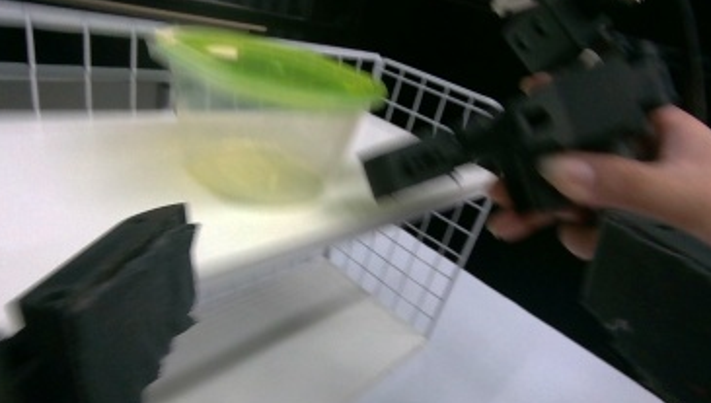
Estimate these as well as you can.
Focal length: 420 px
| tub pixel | (263, 123) |
